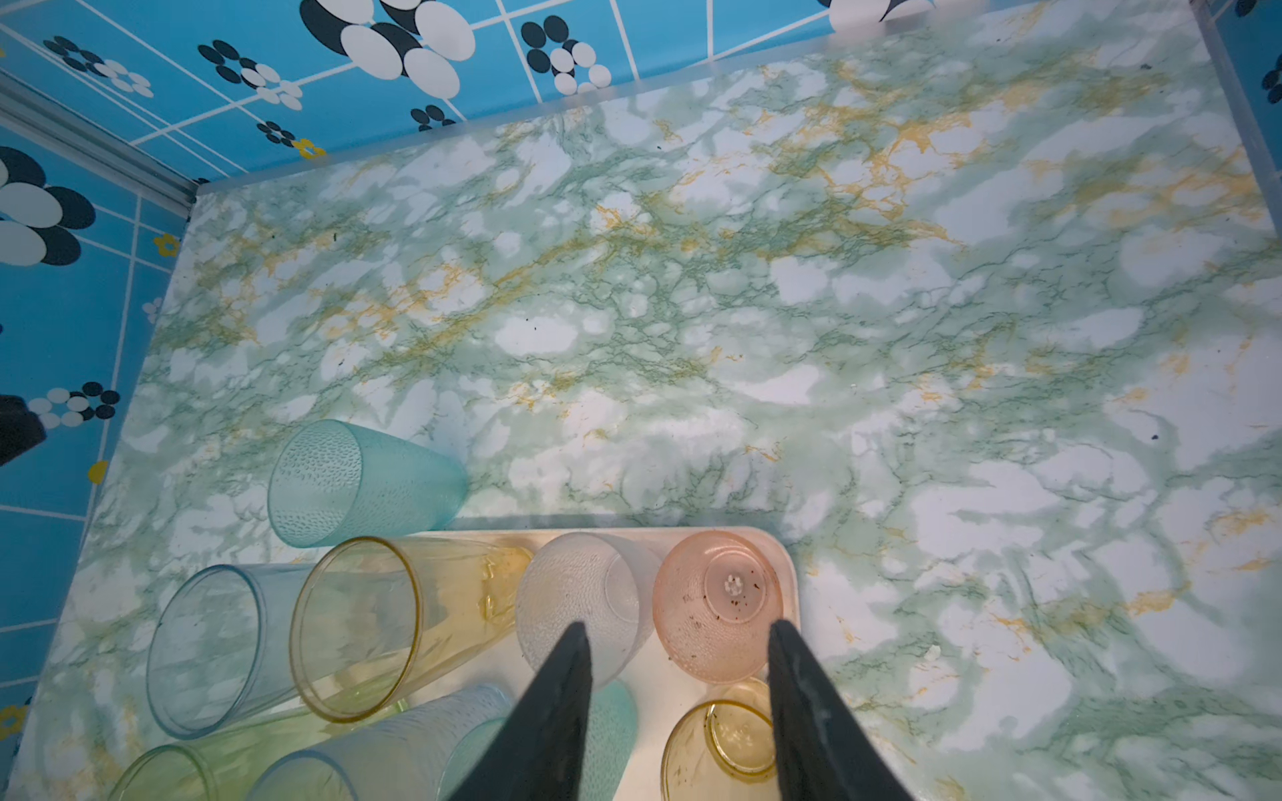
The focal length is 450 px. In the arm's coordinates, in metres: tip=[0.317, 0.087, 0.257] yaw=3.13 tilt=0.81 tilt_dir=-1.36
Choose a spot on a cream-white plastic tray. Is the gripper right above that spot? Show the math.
Cream-white plastic tray: pixel (665, 691)
Where the gripper would land: (751, 574)
Offset right in the picture ≈ -0.065 m
Offset up in the picture ≈ -0.073 m
Picture right, in the arm's axes = (cos(yaw), sin(yaw)) = (cos(3.13), sin(3.13)) = (-1.000, 0.012)
Picture up, in the arm's axes = (-sin(yaw), cos(yaw)) = (-0.012, -1.000)
Move = offset right × picture right + offset up × picture up = -0.065 × (-1.000, 0.012) + (-0.073) × (-0.012, -1.000) = (0.066, 0.072) m
Goal = tip + move = (0.317, 0.087) + (0.066, 0.072) = (0.383, 0.159) m
Distance to move = √(0.066² + 0.072²) = 0.098 m
Lined up (within 0.02 m)? 0.098 ≥ 0.02, so no
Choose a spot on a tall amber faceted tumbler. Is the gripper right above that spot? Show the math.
Tall amber faceted tumbler: pixel (354, 663)
Where the gripper would land: (751, 574)
Offset right in the picture ≈ -0.219 m
Offset up in the picture ≈ -0.040 m
Picture right, in the arm's axes = (cos(yaw), sin(yaw)) = (cos(3.13), sin(3.13)) = (-1.000, 0.012)
Picture up, in the arm's axes = (-sin(yaw), cos(yaw)) = (-0.012, -1.000)
Move = offset right × picture right + offset up × picture up = -0.219 × (-1.000, 0.012) + (-0.040) × (-0.012, -1.000) = (0.219, 0.037) m
Goal = tip + move = (0.317, 0.087) + (0.219, 0.037) = (0.536, 0.124) m
Distance to move = √(0.219² + 0.037²) = 0.222 m
Lined up (within 0.02 m)? 0.222 ≥ 0.02, so no
